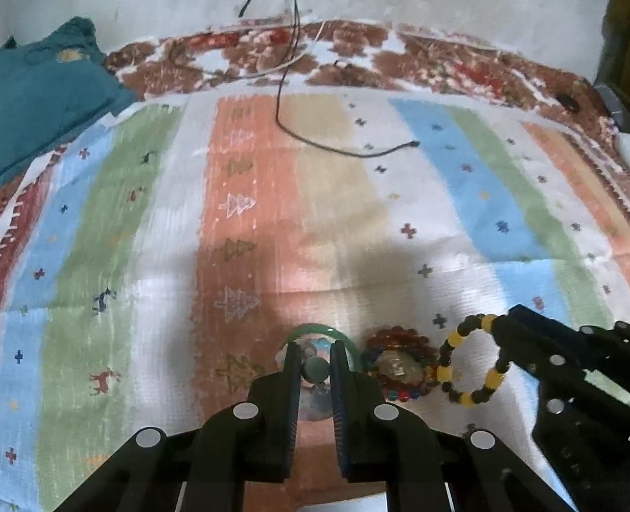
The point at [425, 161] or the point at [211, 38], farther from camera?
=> the point at [211, 38]
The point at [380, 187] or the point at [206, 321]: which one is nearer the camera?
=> the point at [206, 321]
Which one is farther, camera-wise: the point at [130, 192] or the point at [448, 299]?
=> the point at [130, 192]
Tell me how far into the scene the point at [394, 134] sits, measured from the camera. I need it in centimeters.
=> approximately 46.5 centimetres
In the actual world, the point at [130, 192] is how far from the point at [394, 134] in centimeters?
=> approximately 40.0 centimetres
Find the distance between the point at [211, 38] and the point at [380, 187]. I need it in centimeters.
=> approximately 65.2 centimetres
